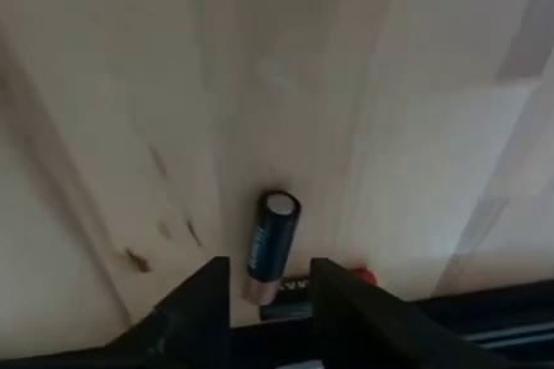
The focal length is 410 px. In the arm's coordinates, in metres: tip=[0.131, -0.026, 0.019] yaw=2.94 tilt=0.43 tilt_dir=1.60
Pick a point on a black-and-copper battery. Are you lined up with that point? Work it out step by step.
Black-and-copper battery: pixel (275, 211)
Spot straight below the gripper: (256, 203)
Error right in the image ≈ 0.005 m
Error up in the image ≈ 0.000 m
Image right, in the arm's axes = (cos(yaw), sin(yaw)) = (cos(2.94), sin(2.94)) = (-0.980, 0.200)
Image up, in the arm's axes = (-sin(yaw), cos(yaw)) = (-0.200, -0.980)
Move = error right × image right + error up × image up = 0.005 × (-0.980, 0.200) + 0.000 × (-0.200, -0.980) = (-0.005, 0.001) m
Target = tip + move = (0.131, -0.026) + (-0.005, 0.001) = (0.126, -0.025) m
Length of the move = √((-0.005)² + 0.001²) = 0.005 m
Lined up (within 0.02 m)? 0.005 < 0.02, so yes
